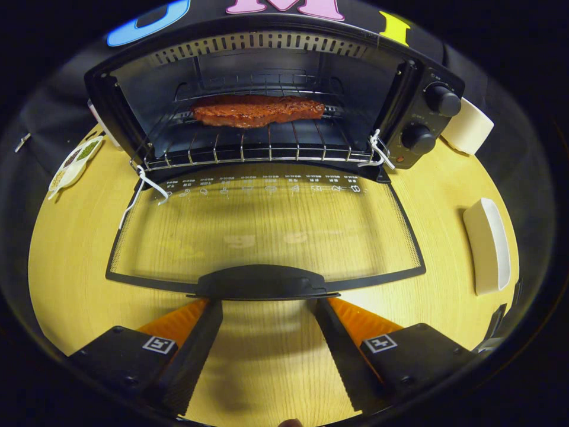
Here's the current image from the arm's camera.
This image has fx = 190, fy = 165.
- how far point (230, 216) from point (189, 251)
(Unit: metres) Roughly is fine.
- 0.05 metres
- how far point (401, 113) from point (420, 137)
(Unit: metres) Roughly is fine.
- 0.03 metres
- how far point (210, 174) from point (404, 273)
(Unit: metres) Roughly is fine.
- 0.23 metres
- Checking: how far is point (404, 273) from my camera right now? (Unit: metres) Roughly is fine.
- 0.16 metres
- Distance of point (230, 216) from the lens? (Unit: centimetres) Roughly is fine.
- 17 centimetres
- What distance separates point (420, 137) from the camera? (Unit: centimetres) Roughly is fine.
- 13 centimetres
